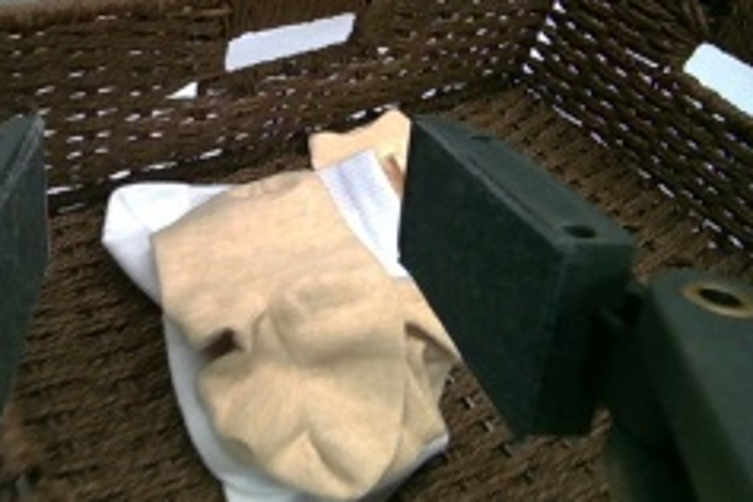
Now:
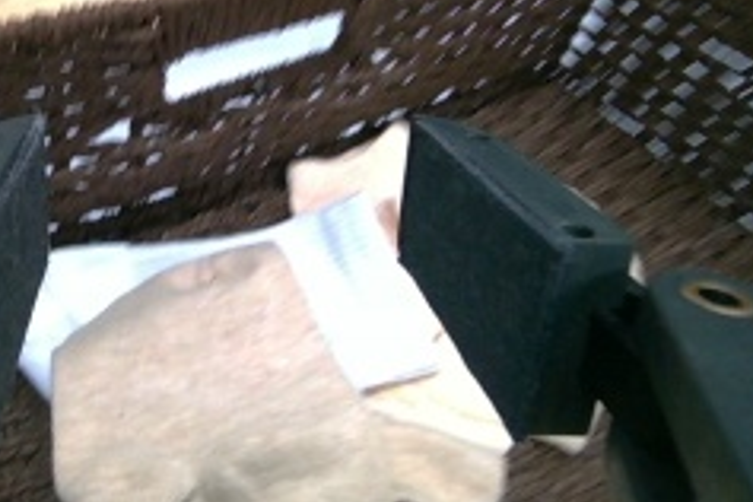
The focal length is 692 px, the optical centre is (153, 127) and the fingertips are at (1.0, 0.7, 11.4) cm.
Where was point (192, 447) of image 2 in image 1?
[261, 285]
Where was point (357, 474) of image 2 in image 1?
[378, 303]
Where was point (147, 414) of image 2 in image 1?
[226, 269]
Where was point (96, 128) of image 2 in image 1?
[174, 86]
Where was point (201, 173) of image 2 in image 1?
[241, 138]
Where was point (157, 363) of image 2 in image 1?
[229, 240]
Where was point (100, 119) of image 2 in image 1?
[177, 78]
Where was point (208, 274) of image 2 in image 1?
[259, 191]
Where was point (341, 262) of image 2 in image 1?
[355, 201]
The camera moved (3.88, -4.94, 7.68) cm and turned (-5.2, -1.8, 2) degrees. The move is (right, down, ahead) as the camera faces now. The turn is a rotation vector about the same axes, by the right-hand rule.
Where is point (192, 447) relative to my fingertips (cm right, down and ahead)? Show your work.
Match in image 1: (261, 285)
Lens distortion: small
With the camera's turn undone = (261, 285) rotated by (5.2, 1.8, -2) degrees = (286, 217)
Disparity in y = 217 - 447 = -230 px
Pixels from centre = 217 - 127 = 90 px
Depth = (focal length × move down - pixels from centre × move ahead) / disparity = (692 × (-4.94) - 90 × 7.68) / (-230) = (-3418.48 - 691.2) / (-230) = -4109.68 / (-230) = 17.9 cm
Right of the camera = (x - centre x) × depth / focal length = (192 - 153) × 17.9 / 692 = 1.0 cm
Down from the camera = (y - centre y) × depth / focal length = (447 - 127) × 17.9 / 692 = 8.3 cm
From the fingertips = (right, down, depth) - fingertips = (1.0, 8.3, 17.9) - (1.0, 0.7, 11.4) = (0.0, 7.6, 6.5) cm
Between the fingers? no
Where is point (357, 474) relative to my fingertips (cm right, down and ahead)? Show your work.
Match in image 1: (378, 303)
Lens distortion: small
With the camera's turn undone = (378, 303) rotated by (5.2, 1.8, -2) degrees = (403, 231)
Disparity in y = 231 - 474 = -243 px
Pixels from centre = 231 - 127 = 104 px
Depth = (focal length × move down - pixels from centre × move ahead) / disparity = (692 × (-4.94) - 104 × 7.68) / (-243) = (-3418.48 - 798.72) / (-243) = -4217.2 / (-243) = 17.4 cm
Right of the camera = (x - centre x) × depth / focal length = (357 - 153) × 17.4 / 692 = 5.1 cm
Down from the camera = (y - centre y) × depth / focal length = (474 - 127) × 17.4 / 692 = 8.7 cm
From the fingertips = (right, down, depth) - fingertips = (5.1, 8.7, 17.4) - (1.0, 0.7, 11.4) = (4.1, 8.0, 6.0) cm
Between the fingers? no
